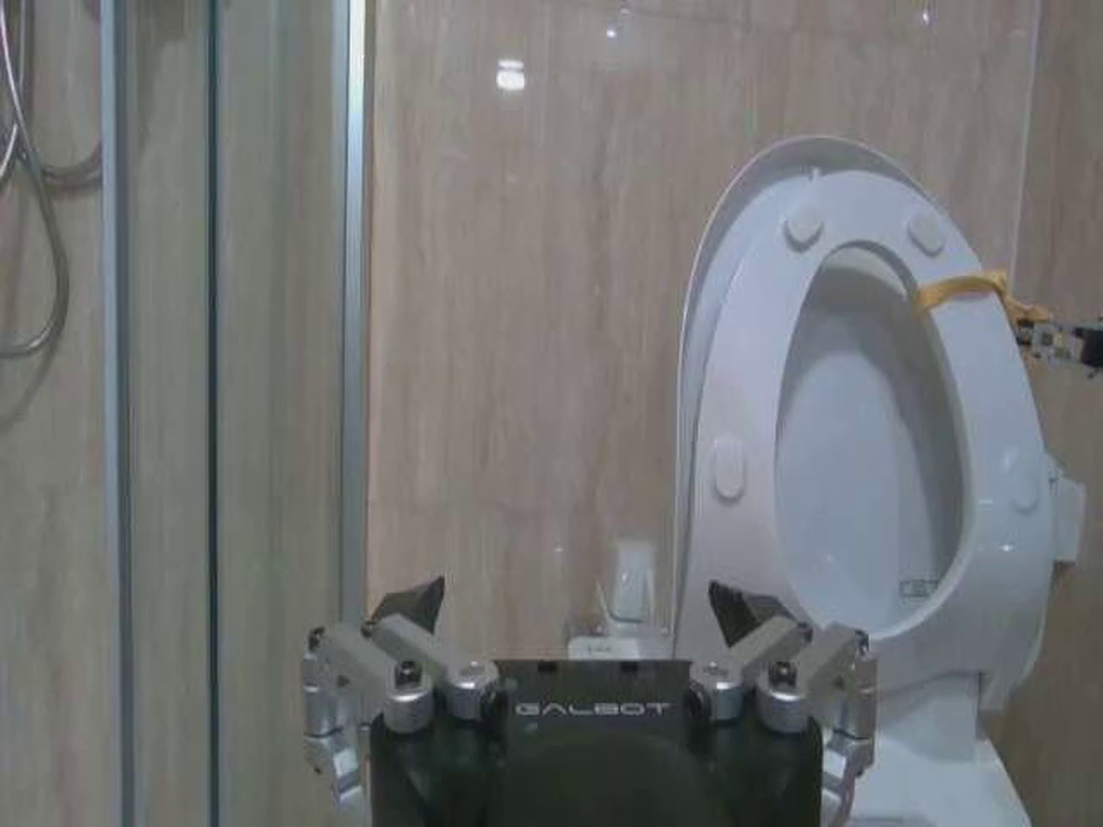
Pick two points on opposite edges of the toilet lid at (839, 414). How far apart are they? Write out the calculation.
Physical span ≈ 35.8 cm
Edge pixels: (680, 411), (1036, 418)
Span in pixels = sqrt((1036 - 680)^2 + (418 - 411)^2) = 356 px
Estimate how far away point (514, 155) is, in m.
0.84
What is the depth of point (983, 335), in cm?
55.8
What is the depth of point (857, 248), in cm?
58.4
